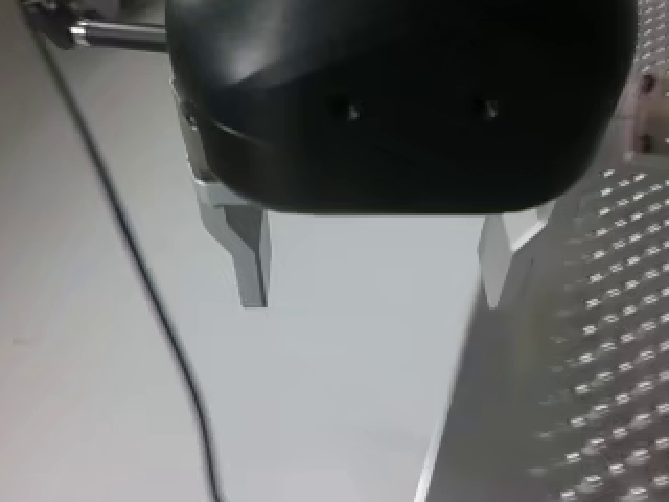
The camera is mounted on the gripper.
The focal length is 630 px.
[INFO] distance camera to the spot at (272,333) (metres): 0.381
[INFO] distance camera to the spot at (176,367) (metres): 0.381
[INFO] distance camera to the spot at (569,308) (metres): 0.372
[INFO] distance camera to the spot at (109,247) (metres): 0.463
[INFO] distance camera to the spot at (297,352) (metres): 0.369
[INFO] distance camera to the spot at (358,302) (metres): 0.392
